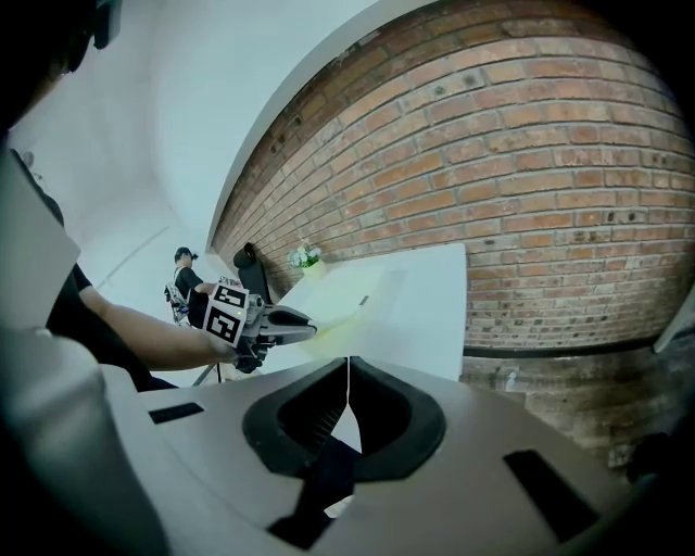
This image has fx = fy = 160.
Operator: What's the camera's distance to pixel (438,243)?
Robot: Roughly 54.2 cm
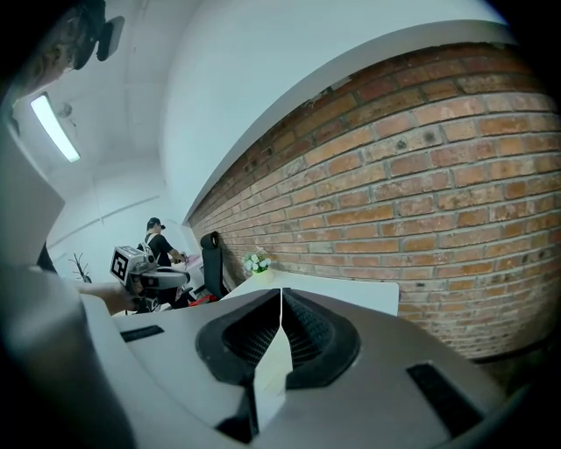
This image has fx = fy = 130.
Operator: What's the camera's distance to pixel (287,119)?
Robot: Roughly 43.6 cm
